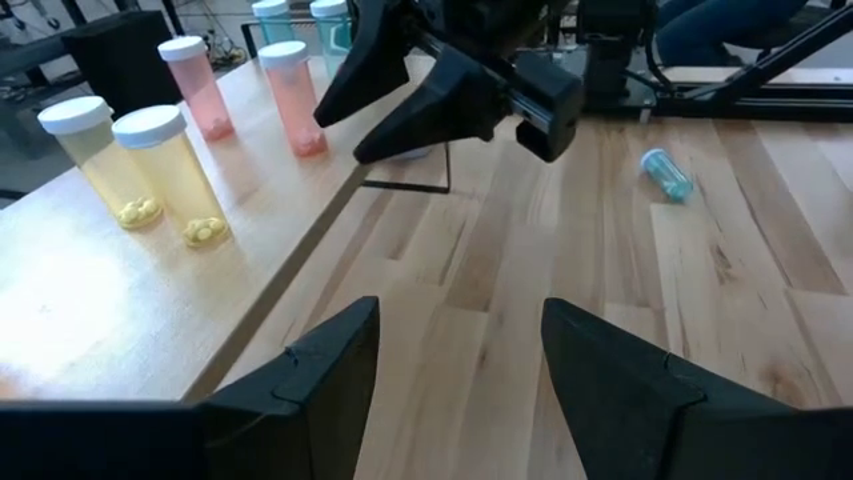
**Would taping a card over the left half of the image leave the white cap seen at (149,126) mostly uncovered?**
no

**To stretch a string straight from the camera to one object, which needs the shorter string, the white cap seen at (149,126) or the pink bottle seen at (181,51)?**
the white cap

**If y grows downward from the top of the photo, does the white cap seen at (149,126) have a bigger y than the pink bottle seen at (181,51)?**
yes

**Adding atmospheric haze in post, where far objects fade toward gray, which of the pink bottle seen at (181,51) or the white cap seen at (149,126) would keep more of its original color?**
the white cap

